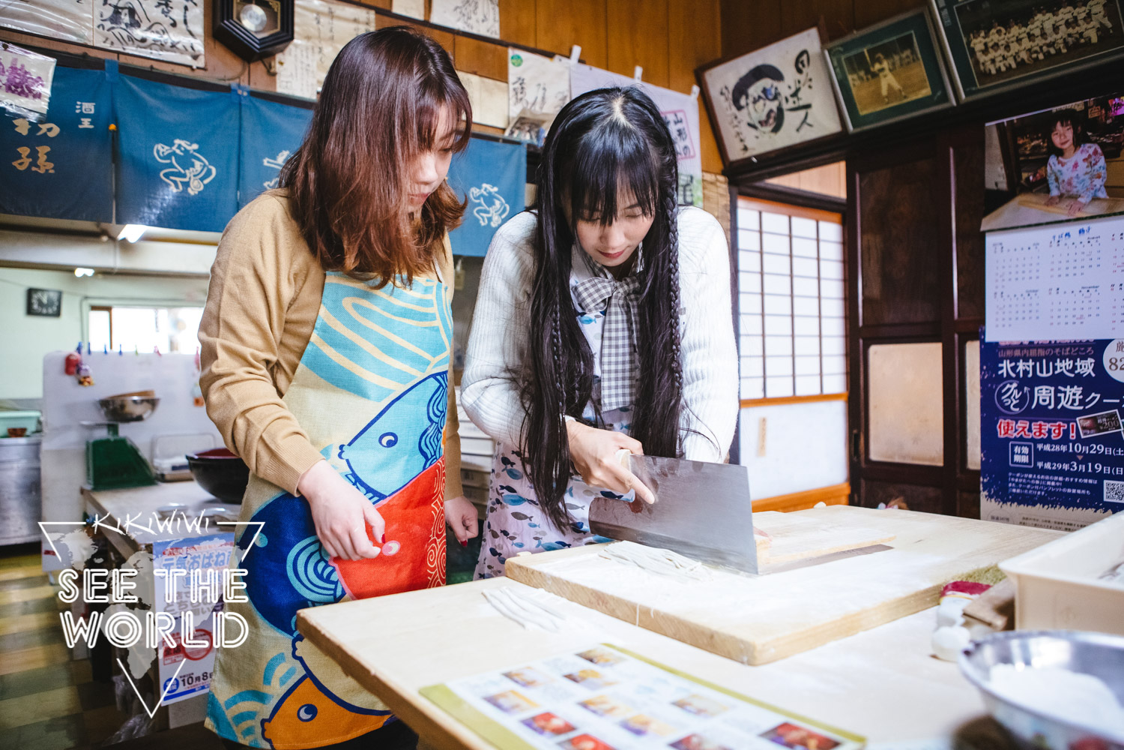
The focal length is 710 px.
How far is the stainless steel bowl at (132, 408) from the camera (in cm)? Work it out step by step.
Opposite edges: (98, 403), (159, 399)
Physical span ≈ 39.8 cm
Apparent span = √((159 - 98)² + (403 - 399)²) = 61 px
Depth = focal length × physical span / apparent span = 710 × 39.8 / 61 = 463.2 cm
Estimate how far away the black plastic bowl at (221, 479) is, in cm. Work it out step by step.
Opposite edges: (186, 455), (243, 496)
Physical span ≈ 28.2 cm
Apparent span = √((243 - 186)² + (496 - 455)²) = 70 px
Depth = focal length × physical span / apparent span = 710 × 28.2 / 70 = 286.0 cm
